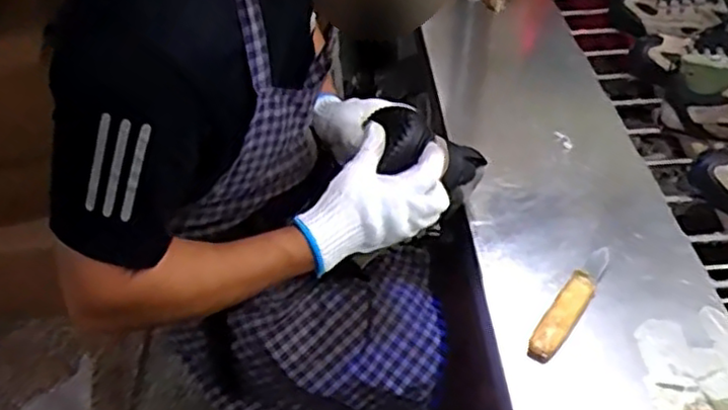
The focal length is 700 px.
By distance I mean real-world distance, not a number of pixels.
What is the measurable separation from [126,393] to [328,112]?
99.7 centimetres

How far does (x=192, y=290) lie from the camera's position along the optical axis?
2.131ft

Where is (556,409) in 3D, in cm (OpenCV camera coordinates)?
(17.8, 19.0, 65.2)

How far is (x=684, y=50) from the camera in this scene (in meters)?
1.074

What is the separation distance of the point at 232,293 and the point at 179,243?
7.0cm

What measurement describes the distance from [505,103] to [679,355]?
2.550 feet

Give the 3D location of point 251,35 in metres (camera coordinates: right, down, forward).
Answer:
(-0.107, -0.162, 0.671)

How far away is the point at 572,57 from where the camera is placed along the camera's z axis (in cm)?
118.7

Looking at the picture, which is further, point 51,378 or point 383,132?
point 51,378

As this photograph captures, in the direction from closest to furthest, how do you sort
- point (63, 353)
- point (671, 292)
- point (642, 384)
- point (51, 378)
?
point (642, 384) → point (671, 292) → point (51, 378) → point (63, 353)

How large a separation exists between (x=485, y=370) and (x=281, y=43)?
1.522ft

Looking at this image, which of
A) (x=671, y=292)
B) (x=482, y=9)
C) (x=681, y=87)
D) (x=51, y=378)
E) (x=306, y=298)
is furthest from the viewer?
(x=51, y=378)

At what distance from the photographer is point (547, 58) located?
1293 millimetres

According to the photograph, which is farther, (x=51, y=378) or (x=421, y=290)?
(x=51, y=378)

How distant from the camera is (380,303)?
0.886 meters

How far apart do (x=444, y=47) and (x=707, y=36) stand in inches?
19.74

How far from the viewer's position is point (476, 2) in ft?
4.265

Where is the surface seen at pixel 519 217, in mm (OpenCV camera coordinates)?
(185, 14, 836)

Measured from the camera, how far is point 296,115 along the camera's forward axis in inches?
30.32

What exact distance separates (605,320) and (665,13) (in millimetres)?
696

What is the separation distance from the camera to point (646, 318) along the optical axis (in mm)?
716

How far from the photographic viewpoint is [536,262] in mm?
784
